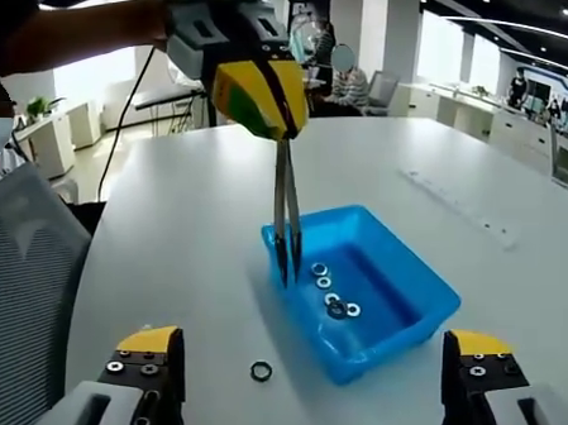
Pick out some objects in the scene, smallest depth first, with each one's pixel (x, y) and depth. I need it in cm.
- blue plastic tray: [404, 302], 24.6 cm
- white power strip: [502, 233], 36.9 cm
- gray mesh chair: [383, 85], 226.3 cm
- white cabinet: [424, 103], 302.6 cm

